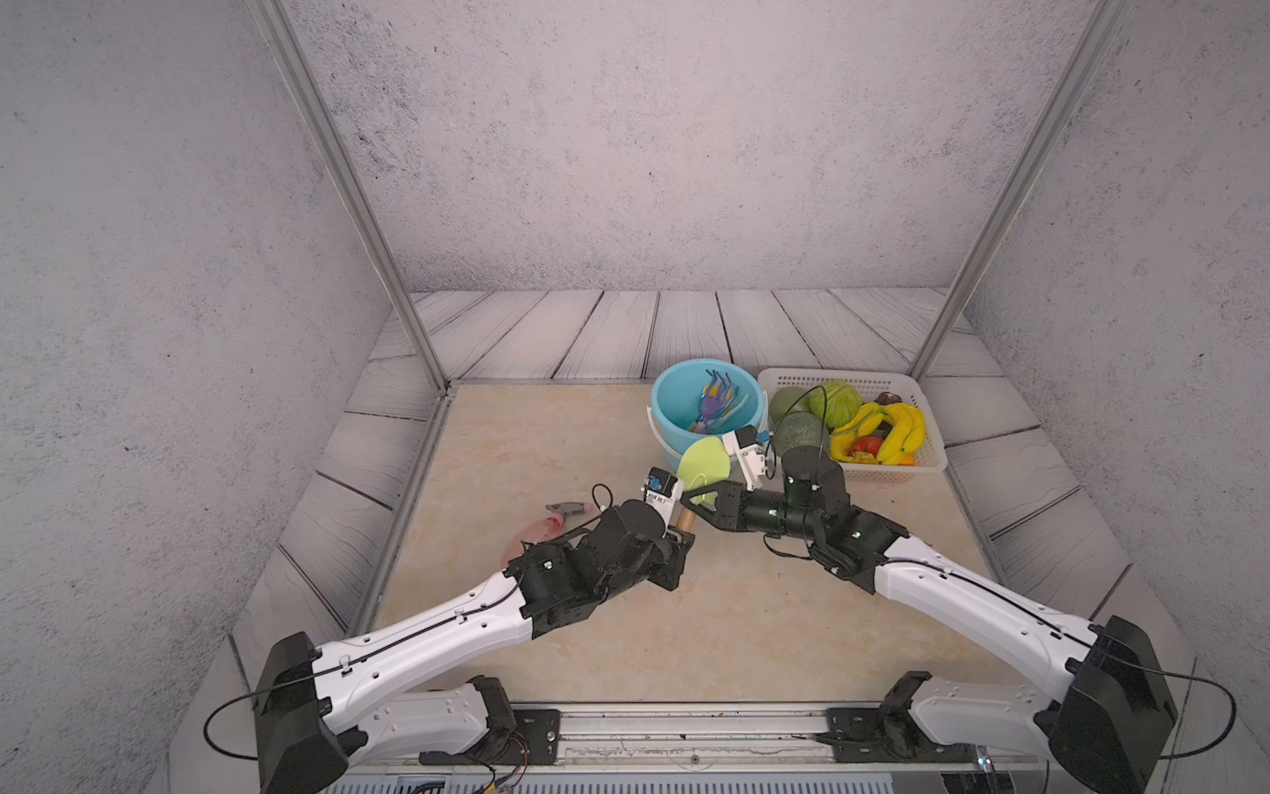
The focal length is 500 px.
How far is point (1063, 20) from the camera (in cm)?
73.5
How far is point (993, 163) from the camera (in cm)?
88.3
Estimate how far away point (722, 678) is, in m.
0.80
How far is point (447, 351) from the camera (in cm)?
120.6
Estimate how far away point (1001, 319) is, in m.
0.97
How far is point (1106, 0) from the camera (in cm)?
70.8
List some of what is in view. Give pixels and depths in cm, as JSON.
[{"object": "red tomato", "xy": [872, 445], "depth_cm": 99.2}, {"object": "yellow banana bunch", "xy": [907, 433], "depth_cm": 97.4}]
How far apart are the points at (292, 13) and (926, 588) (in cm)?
112.2
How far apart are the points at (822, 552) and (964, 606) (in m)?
0.14
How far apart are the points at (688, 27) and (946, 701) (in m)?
0.97
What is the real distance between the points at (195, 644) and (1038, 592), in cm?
126.0
